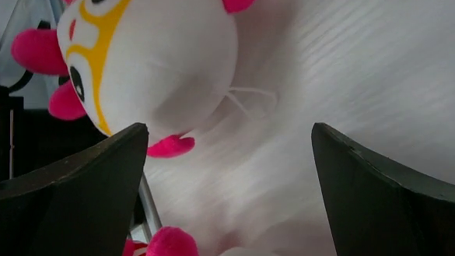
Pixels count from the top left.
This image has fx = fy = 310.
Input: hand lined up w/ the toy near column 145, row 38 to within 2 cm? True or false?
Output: false
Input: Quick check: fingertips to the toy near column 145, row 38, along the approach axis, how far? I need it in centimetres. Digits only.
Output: 3
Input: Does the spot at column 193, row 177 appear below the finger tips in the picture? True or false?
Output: true
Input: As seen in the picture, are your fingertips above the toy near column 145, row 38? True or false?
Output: false
